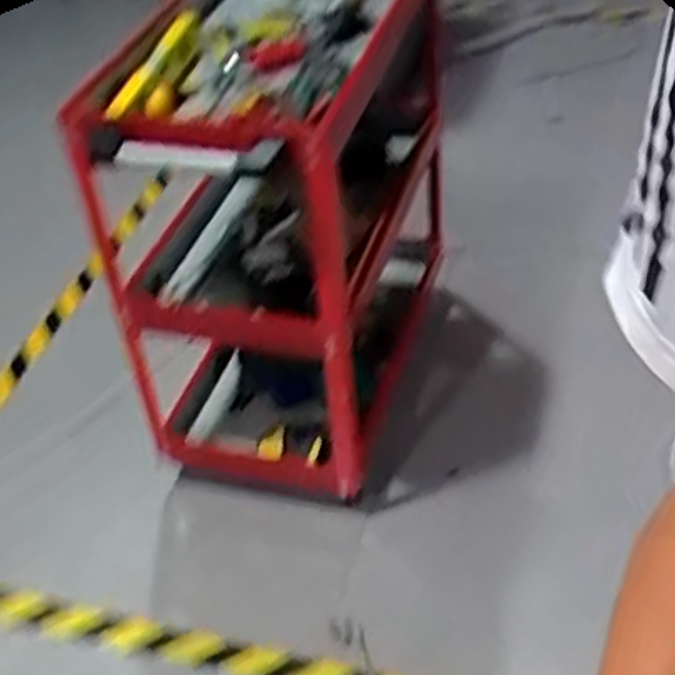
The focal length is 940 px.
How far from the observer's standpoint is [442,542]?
4.841 ft

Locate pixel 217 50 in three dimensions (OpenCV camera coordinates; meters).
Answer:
(-0.163, -0.391, 1.301)

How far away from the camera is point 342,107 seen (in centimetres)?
113.9

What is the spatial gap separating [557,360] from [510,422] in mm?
186

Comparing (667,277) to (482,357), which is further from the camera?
(482,357)

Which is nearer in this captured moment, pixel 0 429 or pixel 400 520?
pixel 400 520

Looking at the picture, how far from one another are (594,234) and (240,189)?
860 millimetres

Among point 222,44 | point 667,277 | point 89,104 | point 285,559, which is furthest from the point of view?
point 285,559

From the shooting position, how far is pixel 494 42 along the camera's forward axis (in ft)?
7.20

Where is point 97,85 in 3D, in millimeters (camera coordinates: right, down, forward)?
(-297, -312, 1189)

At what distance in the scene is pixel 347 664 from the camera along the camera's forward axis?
133.9cm

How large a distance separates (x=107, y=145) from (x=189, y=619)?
2.368ft

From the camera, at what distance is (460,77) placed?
2.11m

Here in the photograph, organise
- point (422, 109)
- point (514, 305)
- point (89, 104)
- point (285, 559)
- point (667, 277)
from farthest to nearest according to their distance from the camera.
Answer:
point (514, 305), point (422, 109), point (285, 559), point (89, 104), point (667, 277)

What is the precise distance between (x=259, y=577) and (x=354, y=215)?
0.56 meters

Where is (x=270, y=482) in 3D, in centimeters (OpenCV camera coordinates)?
(-10.7, 23.4, 152.0)

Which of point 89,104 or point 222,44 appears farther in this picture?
point 222,44

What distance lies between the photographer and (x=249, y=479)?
5.009 ft

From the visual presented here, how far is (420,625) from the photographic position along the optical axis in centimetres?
136.2

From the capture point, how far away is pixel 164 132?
1.13m

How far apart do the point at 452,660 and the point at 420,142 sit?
2.734ft

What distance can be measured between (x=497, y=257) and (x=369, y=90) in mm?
768

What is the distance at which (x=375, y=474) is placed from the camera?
1.53m
